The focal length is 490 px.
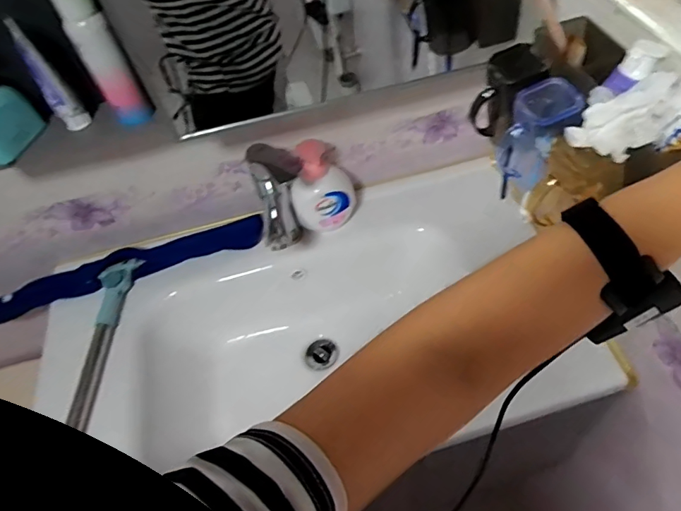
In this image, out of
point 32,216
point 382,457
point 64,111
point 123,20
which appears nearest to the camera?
point 382,457

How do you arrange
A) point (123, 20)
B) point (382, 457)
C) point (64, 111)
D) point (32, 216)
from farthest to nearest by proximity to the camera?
point (123, 20)
point (32, 216)
point (64, 111)
point (382, 457)

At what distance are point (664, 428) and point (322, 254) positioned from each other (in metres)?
0.571

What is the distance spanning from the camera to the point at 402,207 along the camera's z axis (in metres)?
0.842

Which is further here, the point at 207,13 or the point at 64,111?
the point at 207,13

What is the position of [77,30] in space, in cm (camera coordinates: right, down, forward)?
(-26.9, -23.1, 52.9)

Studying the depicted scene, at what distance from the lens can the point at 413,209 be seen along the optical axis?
32.95 inches

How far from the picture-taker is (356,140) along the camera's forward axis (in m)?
0.812

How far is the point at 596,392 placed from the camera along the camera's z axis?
0.608 meters

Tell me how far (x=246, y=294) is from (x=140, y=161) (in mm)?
270

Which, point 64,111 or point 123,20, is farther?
point 123,20

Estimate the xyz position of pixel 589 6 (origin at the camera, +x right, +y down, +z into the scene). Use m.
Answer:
(0.275, -0.274, 0.516)

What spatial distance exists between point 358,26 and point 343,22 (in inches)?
2.62

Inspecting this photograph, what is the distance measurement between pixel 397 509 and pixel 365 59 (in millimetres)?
1625

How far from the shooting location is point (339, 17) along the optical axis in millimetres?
1842

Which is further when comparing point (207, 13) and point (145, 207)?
point (207, 13)

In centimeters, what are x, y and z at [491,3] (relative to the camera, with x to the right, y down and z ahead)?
(20.8, -34.7, 65.5)

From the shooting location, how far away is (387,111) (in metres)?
0.778

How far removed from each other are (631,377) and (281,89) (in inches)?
38.07

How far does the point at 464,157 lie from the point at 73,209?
0.650 metres

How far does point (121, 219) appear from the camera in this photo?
0.830m

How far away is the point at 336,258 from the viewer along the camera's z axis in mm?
864

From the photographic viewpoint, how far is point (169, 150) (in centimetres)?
74.1
